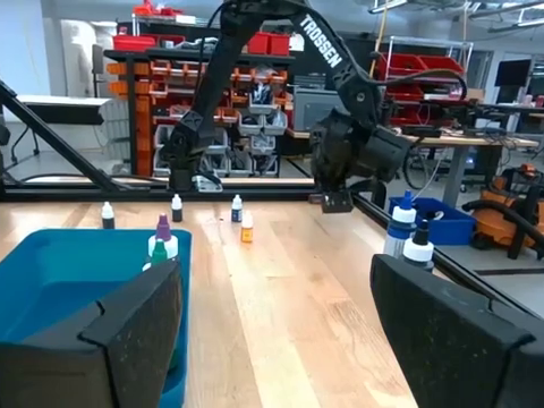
If the hand keeps moving straight where it points, how far until the fingertips are level with the blue tray at 68,265? Answer in a sentence.
Answer:
Along where the gripper points, the separation between its tips and the blue tray at 68,265 is 29.0 centimetres.
how far is the blue tray at 68,265 off the gripper centerline, left or right? Answer in a sentence.
Answer:
I need to move sideways to line up with the blue tray at 68,265, and the move is 22.1 centimetres to the left.
